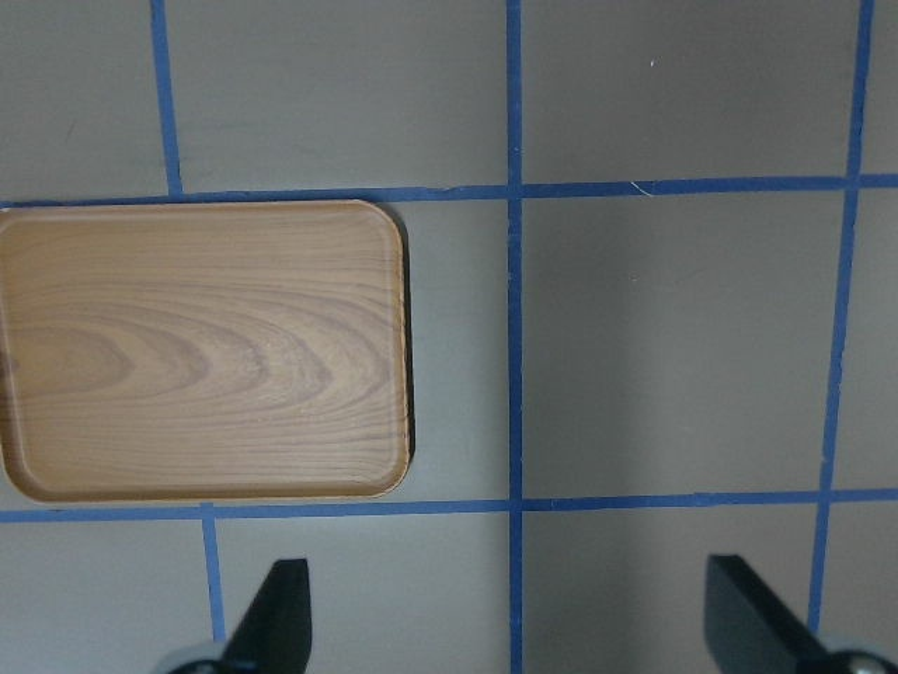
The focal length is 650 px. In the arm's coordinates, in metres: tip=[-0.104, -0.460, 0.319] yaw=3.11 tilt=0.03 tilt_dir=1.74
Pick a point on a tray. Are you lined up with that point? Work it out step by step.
Tray: at (201, 351)
Spot straight below the gripper: (470, 354)
Error right in the image ≈ -0.200 m
Error up in the image ≈ 0.007 m
Image right, in the arm's axes = (cos(yaw), sin(yaw)) = (cos(3.11), sin(3.11)) = (-1.000, 0.032)
Image up, in the arm's axes = (-sin(yaw), cos(yaw)) = (-0.032, -1.000)
Move = error right × image right + error up × image up = -0.200 × (-1.000, 0.032) + 0.007 × (-0.032, -1.000) = (0.200, -0.013) m
Goal = tip + move = (-0.104, -0.460) + (0.200, -0.013) = (0.096, -0.473) m
Distance to move = √(0.200² + (-0.013)²) = 0.200 m
Lined up (within 0.02 m)? 0.200 ≥ 0.02, so no
